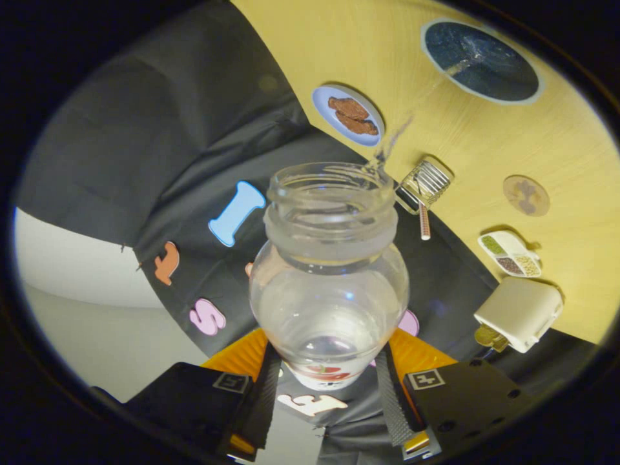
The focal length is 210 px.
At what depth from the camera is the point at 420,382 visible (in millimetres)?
54

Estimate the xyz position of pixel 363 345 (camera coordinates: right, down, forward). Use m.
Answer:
(0.021, 0.054, 0.074)

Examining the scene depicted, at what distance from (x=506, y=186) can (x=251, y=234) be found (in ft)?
2.744

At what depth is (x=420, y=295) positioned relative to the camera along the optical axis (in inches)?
25.28

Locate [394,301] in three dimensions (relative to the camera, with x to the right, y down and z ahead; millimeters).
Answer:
(34, 32, 76)

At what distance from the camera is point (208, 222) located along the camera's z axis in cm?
92.7

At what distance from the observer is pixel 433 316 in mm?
619

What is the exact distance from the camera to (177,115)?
0.684m

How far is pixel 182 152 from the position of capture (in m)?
0.873

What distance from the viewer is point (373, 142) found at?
42.7cm

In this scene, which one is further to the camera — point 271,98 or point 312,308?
point 271,98

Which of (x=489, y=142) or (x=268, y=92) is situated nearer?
(x=489, y=142)

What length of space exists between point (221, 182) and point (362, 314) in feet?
3.207

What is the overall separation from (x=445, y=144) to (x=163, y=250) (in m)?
1.361

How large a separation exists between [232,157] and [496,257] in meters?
1.065

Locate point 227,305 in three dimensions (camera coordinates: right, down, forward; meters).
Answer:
(-0.377, 0.367, 0.852)

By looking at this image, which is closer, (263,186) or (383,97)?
(383,97)

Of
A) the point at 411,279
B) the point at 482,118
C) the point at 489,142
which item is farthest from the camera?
the point at 411,279

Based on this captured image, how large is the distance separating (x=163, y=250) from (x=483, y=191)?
1.414m

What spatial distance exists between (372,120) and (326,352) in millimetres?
434

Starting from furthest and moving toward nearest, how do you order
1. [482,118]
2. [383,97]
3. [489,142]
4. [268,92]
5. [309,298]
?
[268,92] → [383,97] → [489,142] → [482,118] → [309,298]

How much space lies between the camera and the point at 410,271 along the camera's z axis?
0.660 meters

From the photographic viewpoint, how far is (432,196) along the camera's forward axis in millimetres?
358
